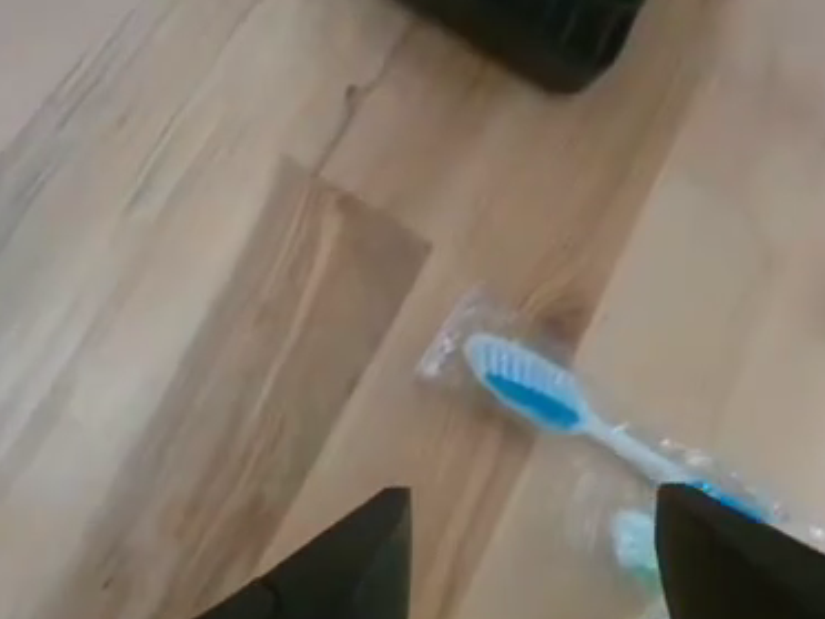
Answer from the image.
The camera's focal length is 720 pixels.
Q1. Fingertips: closer than 2 centimetres to the toothbrush?
A1. No.

